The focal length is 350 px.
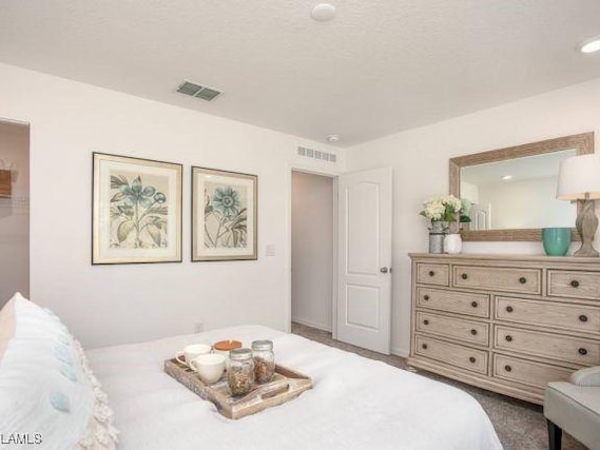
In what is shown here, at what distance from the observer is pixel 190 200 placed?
3359 millimetres

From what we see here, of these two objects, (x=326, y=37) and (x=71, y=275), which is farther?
(x=71, y=275)

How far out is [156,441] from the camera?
0.97m

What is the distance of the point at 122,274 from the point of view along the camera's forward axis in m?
2.98

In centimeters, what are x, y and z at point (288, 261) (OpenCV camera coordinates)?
(-13, 43, 407)

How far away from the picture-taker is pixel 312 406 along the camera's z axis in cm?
118

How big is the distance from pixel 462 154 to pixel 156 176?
293cm

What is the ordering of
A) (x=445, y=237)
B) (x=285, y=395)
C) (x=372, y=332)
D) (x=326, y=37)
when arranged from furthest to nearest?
(x=372, y=332)
(x=445, y=237)
(x=326, y=37)
(x=285, y=395)

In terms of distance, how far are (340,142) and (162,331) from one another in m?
2.93

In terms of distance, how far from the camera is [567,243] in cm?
257

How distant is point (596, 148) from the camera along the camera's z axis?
2.61 metres

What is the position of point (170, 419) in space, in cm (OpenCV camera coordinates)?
(-40, 60, 108)

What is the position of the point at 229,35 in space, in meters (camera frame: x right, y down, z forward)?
(-0.43, -1.15, 2.11)

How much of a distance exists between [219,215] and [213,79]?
1.34 meters

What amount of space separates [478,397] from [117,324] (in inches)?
118

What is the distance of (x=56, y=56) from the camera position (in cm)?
238

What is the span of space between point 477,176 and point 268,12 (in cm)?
245

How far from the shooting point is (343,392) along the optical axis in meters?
1.30

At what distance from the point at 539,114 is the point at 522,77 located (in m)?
0.50

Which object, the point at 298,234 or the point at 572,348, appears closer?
the point at 572,348

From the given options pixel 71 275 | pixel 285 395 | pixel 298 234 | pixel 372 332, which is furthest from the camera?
pixel 298 234

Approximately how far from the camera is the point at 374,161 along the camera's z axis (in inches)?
168

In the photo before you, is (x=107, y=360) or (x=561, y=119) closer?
(x=107, y=360)
